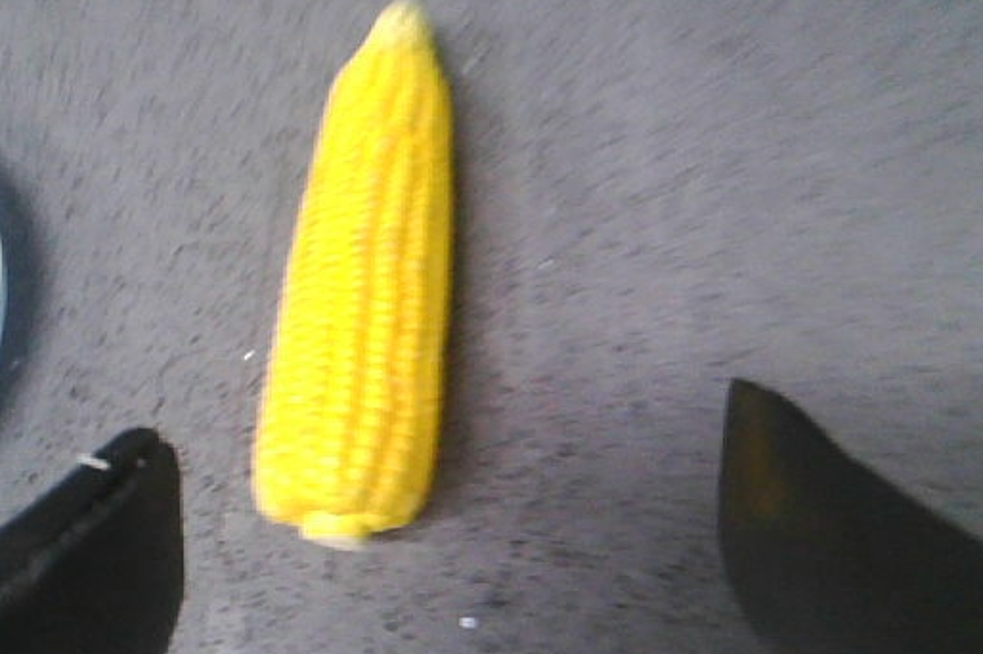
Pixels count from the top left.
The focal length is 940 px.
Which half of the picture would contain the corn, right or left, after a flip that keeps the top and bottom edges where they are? right
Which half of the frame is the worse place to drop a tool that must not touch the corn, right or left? left
